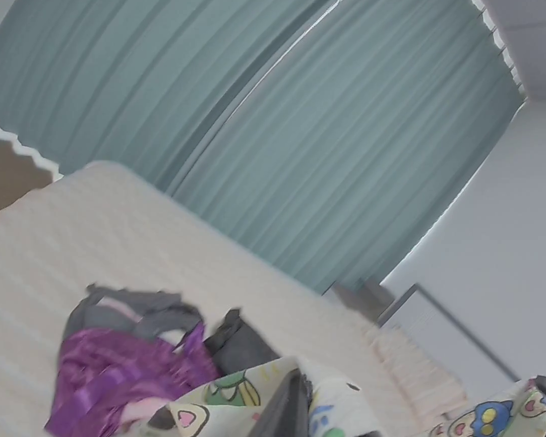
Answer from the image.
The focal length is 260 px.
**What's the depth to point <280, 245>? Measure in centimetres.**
Estimated at 175.0 centimetres.

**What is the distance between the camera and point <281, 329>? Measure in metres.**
Approximately 0.893 metres.

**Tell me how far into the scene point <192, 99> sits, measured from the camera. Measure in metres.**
1.362 metres from the camera.

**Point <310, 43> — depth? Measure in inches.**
The depth is 52.3 inches.

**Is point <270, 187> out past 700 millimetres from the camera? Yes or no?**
yes

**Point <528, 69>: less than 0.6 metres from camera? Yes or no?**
no

